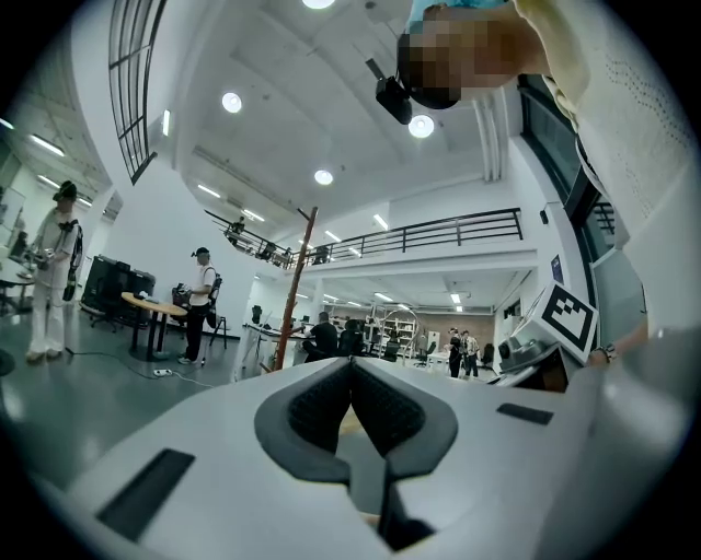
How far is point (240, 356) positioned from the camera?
288.2 cm

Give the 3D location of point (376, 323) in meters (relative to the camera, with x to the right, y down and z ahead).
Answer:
(0.677, 1.199, 4.257)

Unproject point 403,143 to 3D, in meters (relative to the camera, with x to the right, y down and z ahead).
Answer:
(1.568, -3.974, 4.004)

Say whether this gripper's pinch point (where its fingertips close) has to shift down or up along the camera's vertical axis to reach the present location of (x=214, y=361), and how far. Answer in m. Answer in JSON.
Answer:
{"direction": "down", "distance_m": 1.407}

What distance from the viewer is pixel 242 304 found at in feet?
14.090

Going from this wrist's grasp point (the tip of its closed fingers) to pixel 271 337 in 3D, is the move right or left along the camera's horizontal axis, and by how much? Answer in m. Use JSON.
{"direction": "left", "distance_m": 1.150}

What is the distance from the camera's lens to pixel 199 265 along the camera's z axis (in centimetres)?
223.3

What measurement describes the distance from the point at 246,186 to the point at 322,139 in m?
4.596

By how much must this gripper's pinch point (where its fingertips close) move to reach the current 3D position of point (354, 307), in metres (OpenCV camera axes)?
(0.154, 1.228, 6.861)

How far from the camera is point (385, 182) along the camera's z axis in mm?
5461

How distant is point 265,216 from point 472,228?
967.7cm

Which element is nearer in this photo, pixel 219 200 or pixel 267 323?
pixel 267 323

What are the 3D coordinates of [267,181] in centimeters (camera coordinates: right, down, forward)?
(-360.8, -424.3, 622.5)

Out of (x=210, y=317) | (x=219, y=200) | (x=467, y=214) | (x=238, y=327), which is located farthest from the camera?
(x=219, y=200)

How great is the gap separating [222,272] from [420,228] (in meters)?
5.475

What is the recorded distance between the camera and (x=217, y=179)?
608.2 cm

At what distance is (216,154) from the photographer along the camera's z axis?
4.774 m

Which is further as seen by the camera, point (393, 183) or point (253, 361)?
point (393, 183)

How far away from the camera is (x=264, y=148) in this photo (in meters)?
4.716

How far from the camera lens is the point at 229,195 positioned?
23.420 ft

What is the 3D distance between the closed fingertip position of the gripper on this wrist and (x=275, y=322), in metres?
3.154

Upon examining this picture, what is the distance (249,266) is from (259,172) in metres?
4.352

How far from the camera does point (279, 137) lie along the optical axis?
431.9cm

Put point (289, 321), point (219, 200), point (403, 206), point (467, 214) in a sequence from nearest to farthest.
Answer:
point (289, 321) → point (467, 214) → point (403, 206) → point (219, 200)

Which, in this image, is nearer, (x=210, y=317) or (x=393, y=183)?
(x=210, y=317)

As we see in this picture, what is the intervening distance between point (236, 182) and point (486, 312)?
43.260 feet

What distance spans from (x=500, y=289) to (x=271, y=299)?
9355 millimetres
